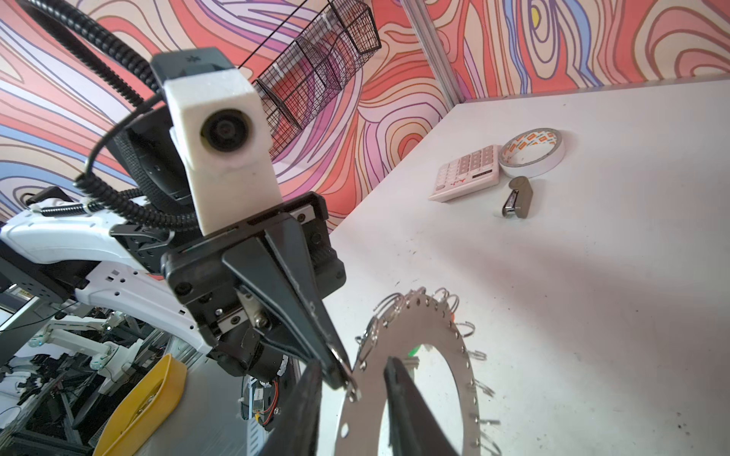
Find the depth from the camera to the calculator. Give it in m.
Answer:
0.481 m
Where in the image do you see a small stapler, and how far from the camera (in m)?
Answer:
[518, 198], 0.375 m
